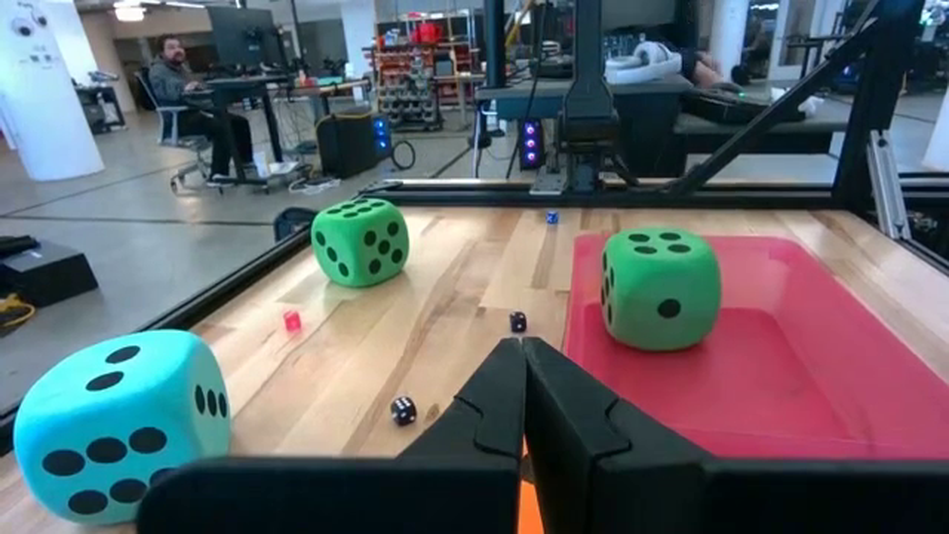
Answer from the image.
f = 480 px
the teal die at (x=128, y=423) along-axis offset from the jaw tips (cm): 10.6
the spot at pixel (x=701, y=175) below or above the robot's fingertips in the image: above
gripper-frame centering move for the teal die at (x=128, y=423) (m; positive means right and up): [-0.191, -0.101]
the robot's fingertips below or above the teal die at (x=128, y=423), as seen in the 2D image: above
